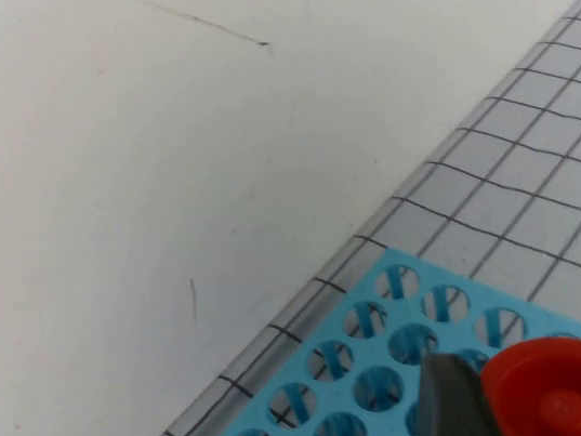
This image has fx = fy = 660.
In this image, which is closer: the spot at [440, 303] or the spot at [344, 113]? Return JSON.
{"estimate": "spot at [440, 303]"}

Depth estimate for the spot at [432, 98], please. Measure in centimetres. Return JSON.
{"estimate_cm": 53.9}

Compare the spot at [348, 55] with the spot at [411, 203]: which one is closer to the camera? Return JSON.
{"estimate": "spot at [348, 55]"}

